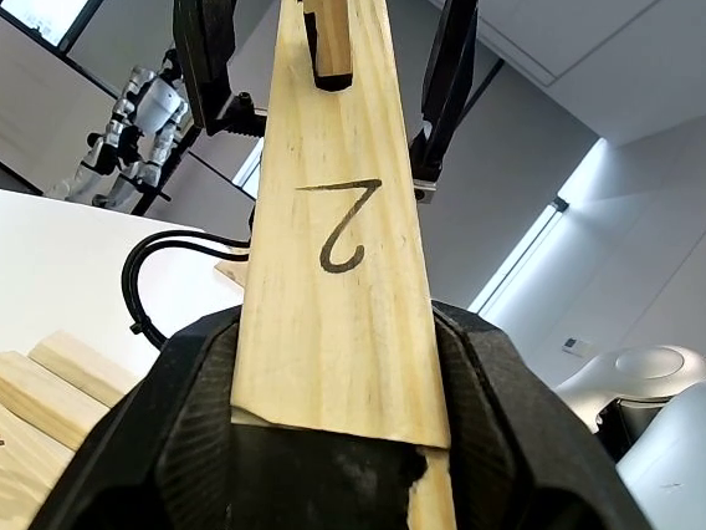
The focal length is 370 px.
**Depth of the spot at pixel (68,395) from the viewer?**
28.5 centimeters.

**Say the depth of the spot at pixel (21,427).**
22.8 centimeters.

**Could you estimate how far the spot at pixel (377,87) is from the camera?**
12.5 centimeters.

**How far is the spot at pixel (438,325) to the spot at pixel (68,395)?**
32.7 centimeters.

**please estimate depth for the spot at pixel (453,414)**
6.9 centimeters.

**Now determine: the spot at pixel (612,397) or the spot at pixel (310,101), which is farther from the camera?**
The spot at pixel (612,397).

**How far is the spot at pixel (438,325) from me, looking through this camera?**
8.1 centimeters.

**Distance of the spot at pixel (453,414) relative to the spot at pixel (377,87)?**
10.2 centimeters.

